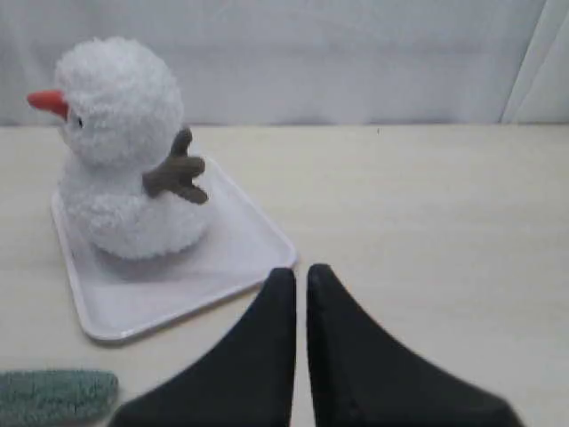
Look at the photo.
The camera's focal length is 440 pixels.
Operator: Tell me if the orange nose is wider than 3.7 cm. Return JSON.
Robot: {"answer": false}
Operator: Tell me how long the snowman is, end to end. [cm] Return JSON.
Robot: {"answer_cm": 19.0}
Operator: I need the width of the snowman. [cm] Return JSON.
Robot: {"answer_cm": 11.0}
